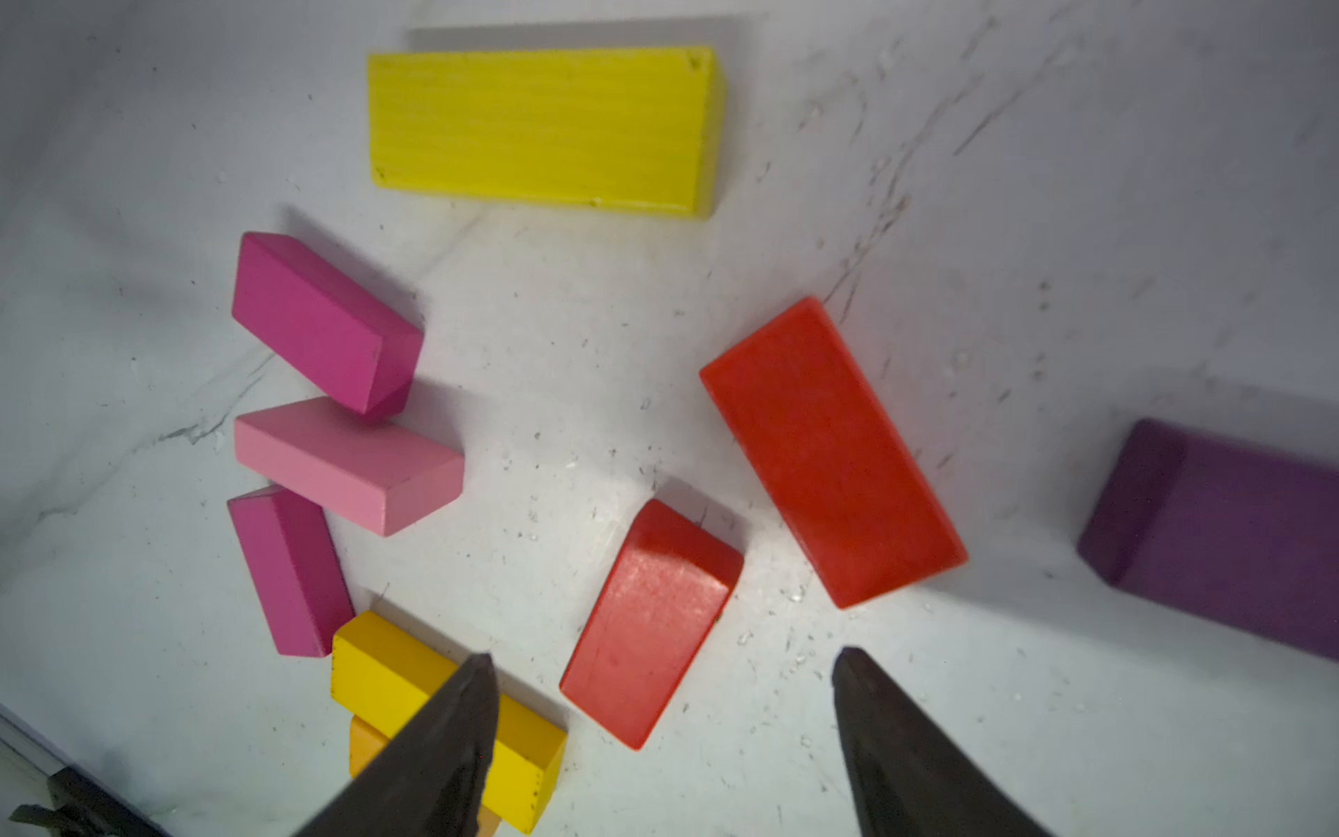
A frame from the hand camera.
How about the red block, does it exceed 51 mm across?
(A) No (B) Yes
A
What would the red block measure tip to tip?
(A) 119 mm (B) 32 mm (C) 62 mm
C
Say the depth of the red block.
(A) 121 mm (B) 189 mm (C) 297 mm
A
